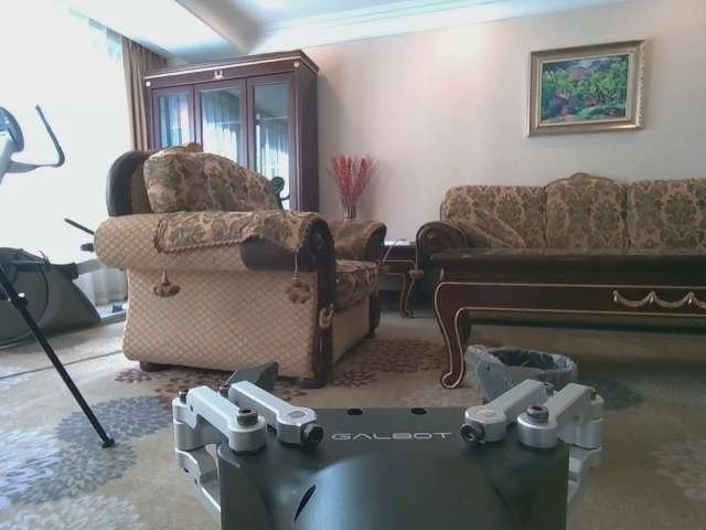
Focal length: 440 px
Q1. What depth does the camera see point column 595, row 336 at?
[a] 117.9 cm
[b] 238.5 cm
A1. [b] 238.5 cm

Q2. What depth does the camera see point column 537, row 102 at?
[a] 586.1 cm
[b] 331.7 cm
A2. [b] 331.7 cm

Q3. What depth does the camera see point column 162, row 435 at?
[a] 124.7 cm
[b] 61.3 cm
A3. [a] 124.7 cm

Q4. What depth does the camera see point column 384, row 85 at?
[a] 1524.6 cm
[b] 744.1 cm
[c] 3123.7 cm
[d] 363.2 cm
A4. [d] 363.2 cm

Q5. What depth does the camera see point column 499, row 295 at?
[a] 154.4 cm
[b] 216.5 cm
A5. [a] 154.4 cm

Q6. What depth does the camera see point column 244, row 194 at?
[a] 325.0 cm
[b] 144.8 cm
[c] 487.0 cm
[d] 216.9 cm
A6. [d] 216.9 cm

